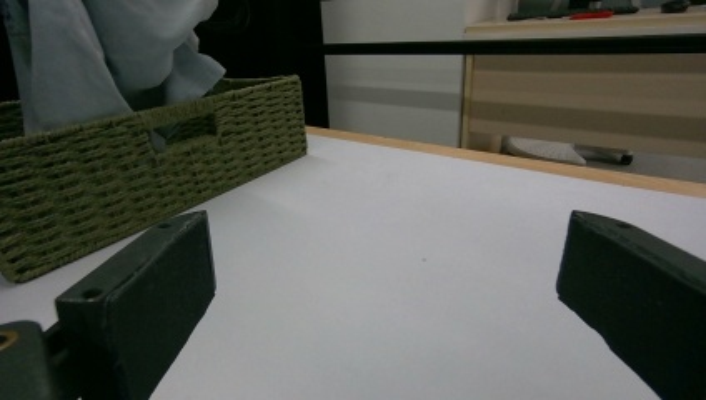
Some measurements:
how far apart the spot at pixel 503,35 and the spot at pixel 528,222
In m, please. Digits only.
1.25
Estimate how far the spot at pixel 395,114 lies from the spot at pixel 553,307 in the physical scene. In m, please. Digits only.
1.56
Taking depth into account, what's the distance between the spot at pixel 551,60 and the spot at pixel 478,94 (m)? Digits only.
0.30
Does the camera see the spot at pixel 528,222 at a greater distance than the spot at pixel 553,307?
Yes.
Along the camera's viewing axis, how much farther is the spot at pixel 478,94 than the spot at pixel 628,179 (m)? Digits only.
1.07
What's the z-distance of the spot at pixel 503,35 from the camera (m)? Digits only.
1.35
